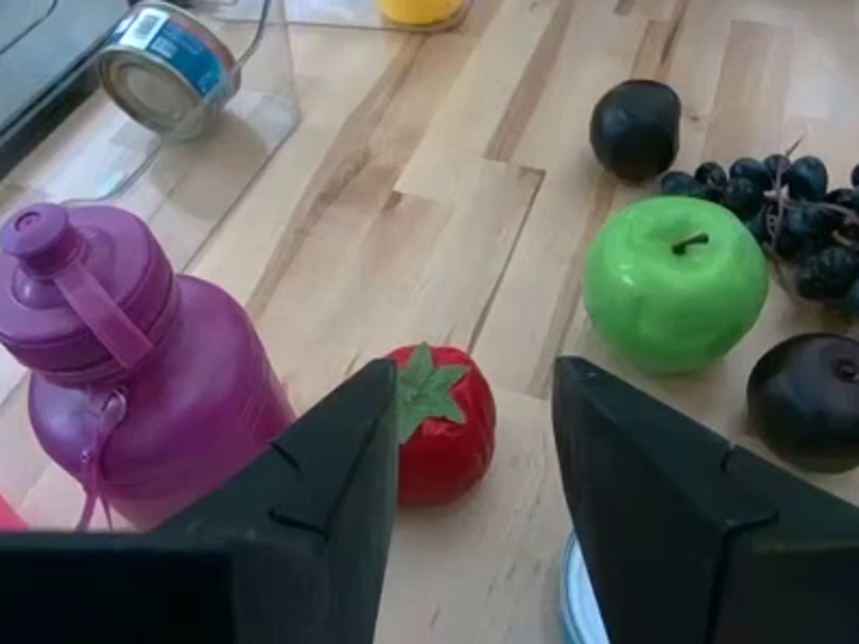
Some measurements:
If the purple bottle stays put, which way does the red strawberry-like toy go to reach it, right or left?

Left

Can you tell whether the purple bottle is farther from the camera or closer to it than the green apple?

Closer

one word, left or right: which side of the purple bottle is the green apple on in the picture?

Right

